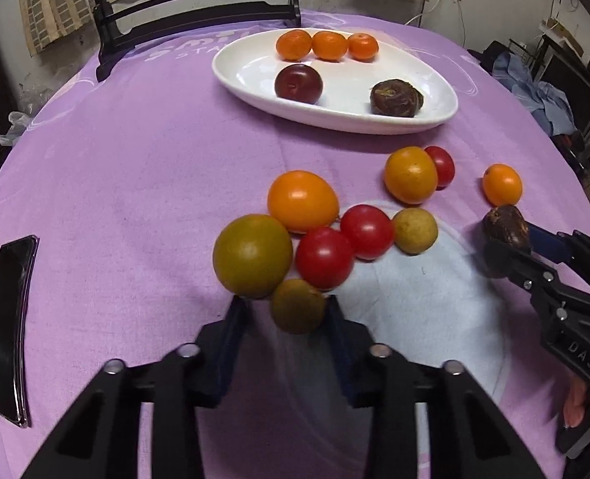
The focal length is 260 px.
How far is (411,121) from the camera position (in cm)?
15.0

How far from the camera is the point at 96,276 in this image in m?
0.12

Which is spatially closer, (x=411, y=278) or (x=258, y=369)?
(x=258, y=369)

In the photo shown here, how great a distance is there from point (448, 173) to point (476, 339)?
0.12m

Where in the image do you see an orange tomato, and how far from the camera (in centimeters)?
(302, 201), 12.5 centimeters

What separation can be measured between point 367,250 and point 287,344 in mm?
63

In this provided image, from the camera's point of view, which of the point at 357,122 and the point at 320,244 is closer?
the point at 320,244

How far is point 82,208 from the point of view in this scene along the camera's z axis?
145mm

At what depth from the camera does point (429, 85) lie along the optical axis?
0.23 m

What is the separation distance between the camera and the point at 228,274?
104 mm

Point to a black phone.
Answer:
(8, 326)

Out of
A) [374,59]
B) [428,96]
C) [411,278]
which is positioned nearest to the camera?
[411,278]

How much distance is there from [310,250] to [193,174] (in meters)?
0.10

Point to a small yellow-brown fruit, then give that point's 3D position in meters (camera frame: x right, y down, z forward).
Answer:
[297,305], at (0.001, 0.028, 0.106)

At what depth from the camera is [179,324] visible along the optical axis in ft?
0.38

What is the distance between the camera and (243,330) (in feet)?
0.37

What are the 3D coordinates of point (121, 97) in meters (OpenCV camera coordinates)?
(-0.207, -0.173, 0.218)

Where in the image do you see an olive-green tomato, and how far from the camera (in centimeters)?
[252, 256], 10.4 centimeters

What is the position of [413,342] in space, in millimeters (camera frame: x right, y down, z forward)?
(65, 55, 119)

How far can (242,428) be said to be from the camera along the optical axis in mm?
94

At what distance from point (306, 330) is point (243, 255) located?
0.04 meters
